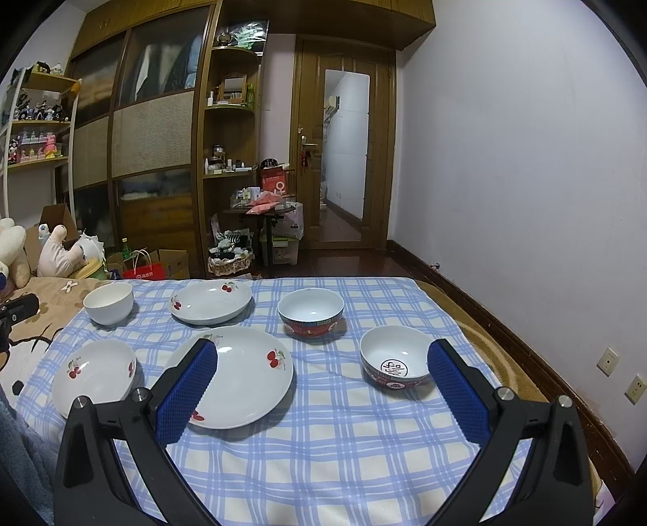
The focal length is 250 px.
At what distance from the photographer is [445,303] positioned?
1.800ft

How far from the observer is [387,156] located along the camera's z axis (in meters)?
2.014

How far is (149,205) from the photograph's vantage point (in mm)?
1346

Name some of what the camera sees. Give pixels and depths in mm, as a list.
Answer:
- checked cloth (344,445): 219 mm
- small red bowl (395,360): 344 mm

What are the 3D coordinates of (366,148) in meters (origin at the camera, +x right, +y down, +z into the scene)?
(0.386, -1.050, 1.996)

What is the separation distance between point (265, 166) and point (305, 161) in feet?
1.161

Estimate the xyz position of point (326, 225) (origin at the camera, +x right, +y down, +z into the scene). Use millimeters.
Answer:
(35, -385, 2241)

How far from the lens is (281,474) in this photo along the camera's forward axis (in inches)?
7.30

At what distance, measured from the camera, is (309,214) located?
210.2cm

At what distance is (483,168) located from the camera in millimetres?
1070

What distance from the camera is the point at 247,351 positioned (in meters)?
0.355

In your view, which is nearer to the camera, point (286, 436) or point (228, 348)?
point (286, 436)

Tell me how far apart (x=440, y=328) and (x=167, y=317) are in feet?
1.771

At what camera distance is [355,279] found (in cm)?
61.2

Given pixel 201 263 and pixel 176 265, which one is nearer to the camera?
pixel 176 265

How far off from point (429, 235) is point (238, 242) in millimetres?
1322

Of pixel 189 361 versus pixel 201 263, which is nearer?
pixel 189 361

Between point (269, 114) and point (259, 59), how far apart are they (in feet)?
1.740
